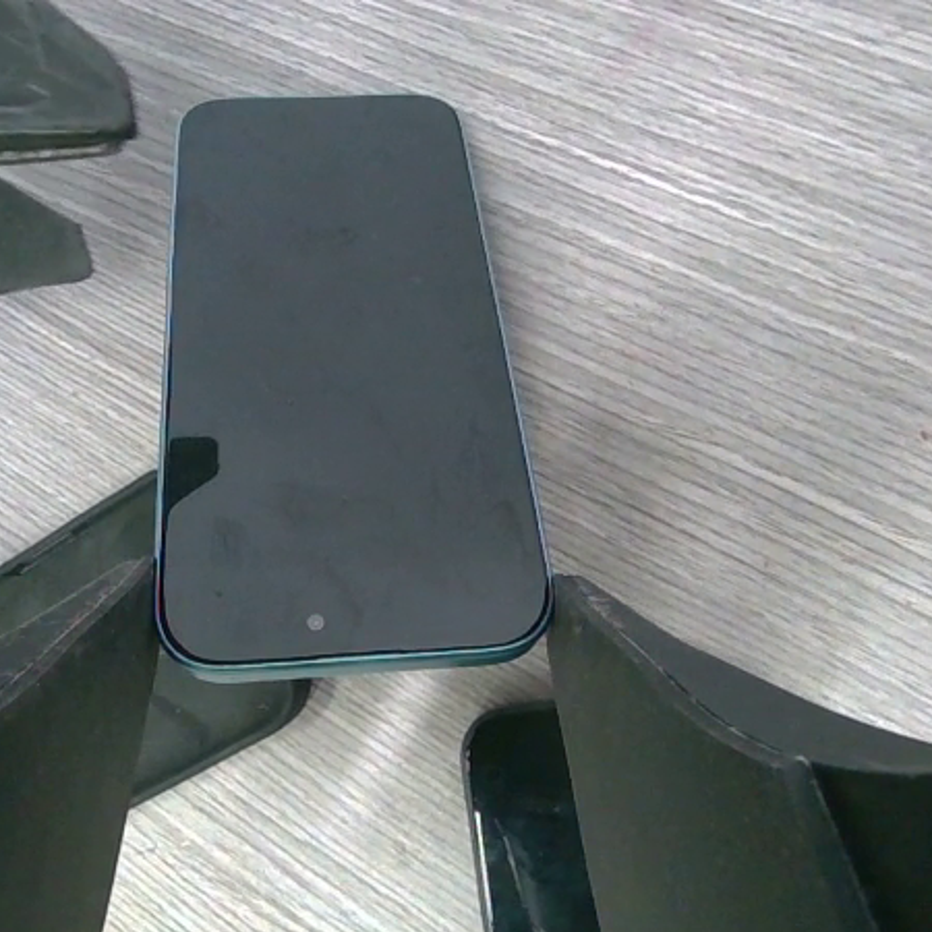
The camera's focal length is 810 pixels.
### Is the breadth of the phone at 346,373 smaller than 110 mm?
yes

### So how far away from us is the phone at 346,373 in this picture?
around 160 mm

